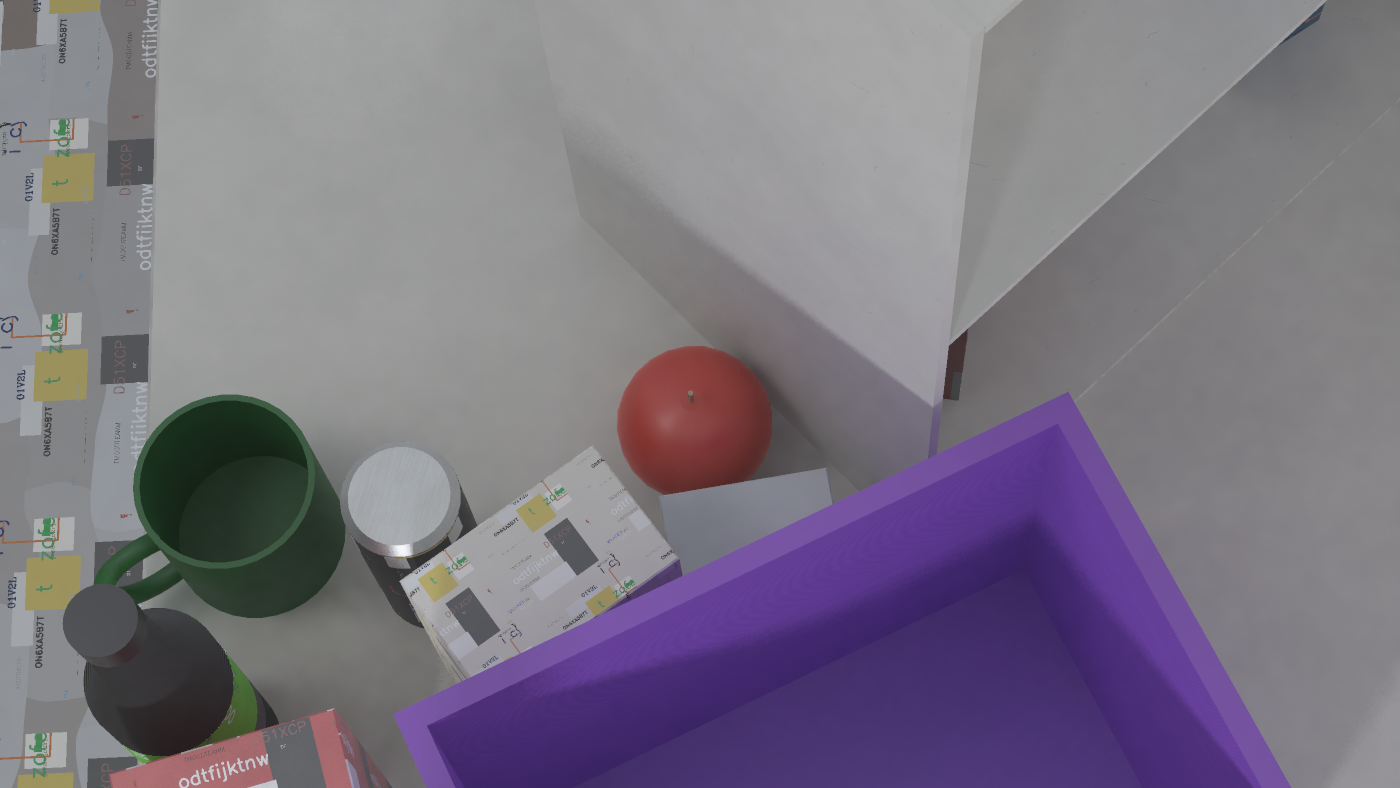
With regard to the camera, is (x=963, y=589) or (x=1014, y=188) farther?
(x=963, y=589)

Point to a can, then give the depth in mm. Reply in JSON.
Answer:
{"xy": [403, 514], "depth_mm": 1236}

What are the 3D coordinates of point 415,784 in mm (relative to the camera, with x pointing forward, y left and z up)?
(1333, 133, -183)

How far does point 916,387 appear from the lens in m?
1.161

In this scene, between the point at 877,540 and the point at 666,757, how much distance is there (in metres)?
0.205

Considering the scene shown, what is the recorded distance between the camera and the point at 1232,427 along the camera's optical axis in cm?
137.3

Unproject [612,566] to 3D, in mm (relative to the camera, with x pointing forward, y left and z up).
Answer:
(1204, 37, -73)

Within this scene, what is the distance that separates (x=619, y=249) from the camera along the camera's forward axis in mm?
1409

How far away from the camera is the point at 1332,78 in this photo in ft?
4.678

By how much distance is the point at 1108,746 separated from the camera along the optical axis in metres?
1.322

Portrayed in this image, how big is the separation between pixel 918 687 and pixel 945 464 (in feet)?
0.724

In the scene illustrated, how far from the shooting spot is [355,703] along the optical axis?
4.420ft

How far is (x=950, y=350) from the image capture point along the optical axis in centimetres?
131.4

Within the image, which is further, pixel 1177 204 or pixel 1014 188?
pixel 1177 204

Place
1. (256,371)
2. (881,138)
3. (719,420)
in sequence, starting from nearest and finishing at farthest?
(881,138) → (719,420) → (256,371)

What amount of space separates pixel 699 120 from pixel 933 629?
0.323 meters

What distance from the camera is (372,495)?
1.240 meters

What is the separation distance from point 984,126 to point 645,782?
14.72 inches
